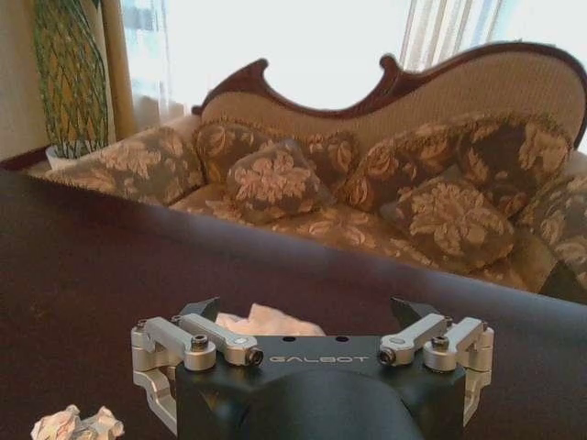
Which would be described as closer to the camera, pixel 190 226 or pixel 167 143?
pixel 190 226

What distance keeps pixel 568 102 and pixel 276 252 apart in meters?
1.436

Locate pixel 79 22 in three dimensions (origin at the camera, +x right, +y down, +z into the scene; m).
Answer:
(-0.961, -0.914, 1.615)

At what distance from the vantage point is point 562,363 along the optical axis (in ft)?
1.185

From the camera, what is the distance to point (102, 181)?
1.136 metres

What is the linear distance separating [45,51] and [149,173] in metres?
0.946

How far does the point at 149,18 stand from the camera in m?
2.245

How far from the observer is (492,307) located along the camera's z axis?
42.5cm

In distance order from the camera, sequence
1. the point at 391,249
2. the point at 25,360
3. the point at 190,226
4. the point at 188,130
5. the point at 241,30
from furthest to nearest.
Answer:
the point at 241,30, the point at 188,130, the point at 391,249, the point at 190,226, the point at 25,360

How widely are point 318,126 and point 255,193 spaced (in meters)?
0.471

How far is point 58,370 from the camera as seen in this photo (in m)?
0.297

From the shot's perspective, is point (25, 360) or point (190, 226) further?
point (190, 226)

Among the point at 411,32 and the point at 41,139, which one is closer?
the point at 411,32

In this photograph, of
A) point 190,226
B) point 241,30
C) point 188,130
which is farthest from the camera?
point 241,30

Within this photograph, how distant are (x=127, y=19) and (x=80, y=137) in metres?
0.975

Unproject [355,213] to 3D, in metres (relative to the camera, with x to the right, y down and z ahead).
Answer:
(0.254, -0.038, 1.405)

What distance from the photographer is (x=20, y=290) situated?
372mm

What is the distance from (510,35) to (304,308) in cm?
205.1

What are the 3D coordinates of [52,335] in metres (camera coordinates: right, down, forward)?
(-0.219, 0.104, 0.327)

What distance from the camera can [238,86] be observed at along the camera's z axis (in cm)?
167.0

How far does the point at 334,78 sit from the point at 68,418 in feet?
7.034

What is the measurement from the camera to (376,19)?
75.45 inches

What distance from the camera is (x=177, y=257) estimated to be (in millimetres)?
451
